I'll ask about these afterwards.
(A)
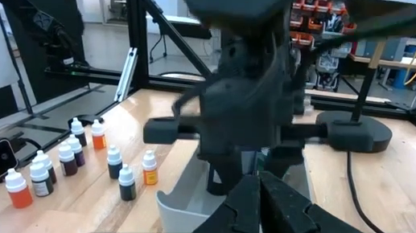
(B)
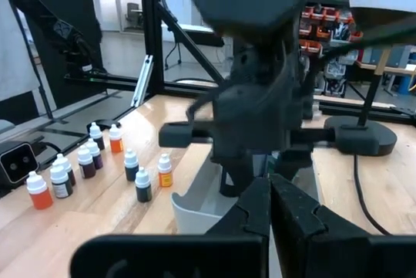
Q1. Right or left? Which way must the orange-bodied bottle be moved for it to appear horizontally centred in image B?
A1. right

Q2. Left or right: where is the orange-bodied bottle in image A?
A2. left

